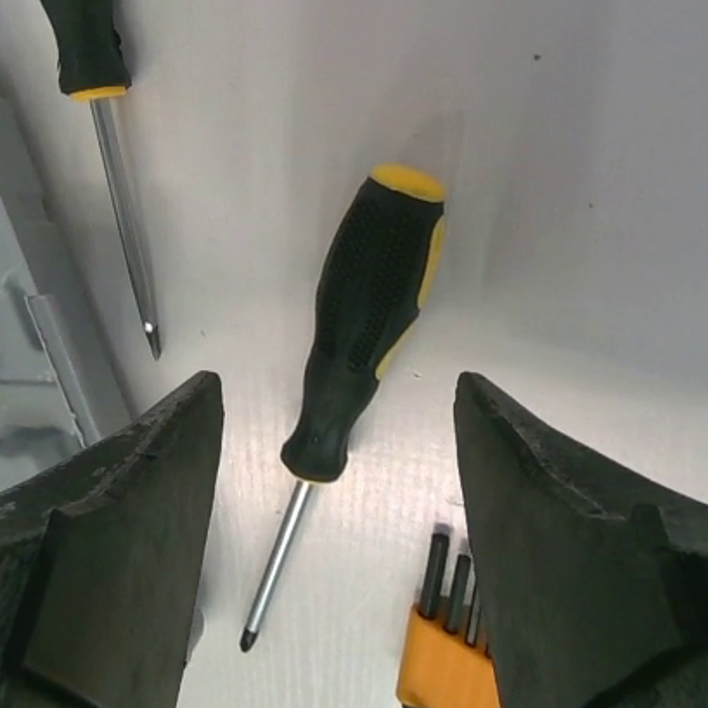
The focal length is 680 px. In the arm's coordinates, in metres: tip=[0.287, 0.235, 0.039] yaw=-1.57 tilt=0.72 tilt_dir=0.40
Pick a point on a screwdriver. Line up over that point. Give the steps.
Screwdriver: pixel (383, 257)
Going straight down, the gripper lands at: (355, 364)
Gap right in the picture ≈ 0.007 m
Gap up in the picture ≈ 0.026 m
Picture right, in the arm's axes = (cos(yaw), sin(yaw)) = (cos(-1.57), sin(-1.57)) = (0.001, -1.000)
Picture up, in the arm's axes = (-sin(yaw), cos(yaw)) = (1.000, 0.001)
Move = gap right × picture right + gap up × picture up = 0.007 × (0.001, -1.000) + 0.026 × (1.000, 0.001) = (0.026, -0.007) m
New position = tip + move = (0.287, 0.235) + (0.026, -0.007) = (0.313, 0.228) m
Length of the move = √(0.026² + (-0.007)²) = 0.027 m
Already lined up (within 0.02 m)? 0.027 ≥ 0.02, so no
